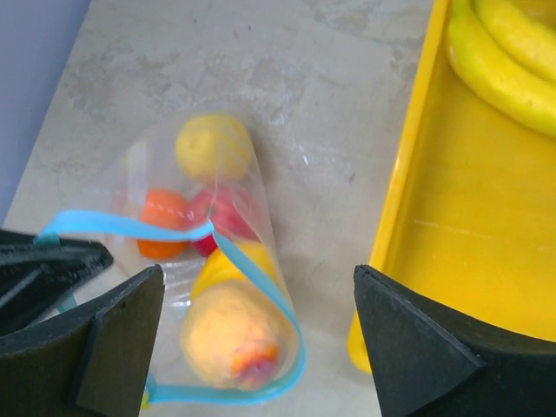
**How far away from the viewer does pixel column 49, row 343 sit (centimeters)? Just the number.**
7.4

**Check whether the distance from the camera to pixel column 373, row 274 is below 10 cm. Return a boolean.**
False

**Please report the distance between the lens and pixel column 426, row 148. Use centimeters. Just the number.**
35.8

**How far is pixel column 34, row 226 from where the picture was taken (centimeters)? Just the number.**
51.7

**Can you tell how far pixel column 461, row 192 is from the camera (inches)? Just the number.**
13.5

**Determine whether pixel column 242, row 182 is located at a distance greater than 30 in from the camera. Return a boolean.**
False

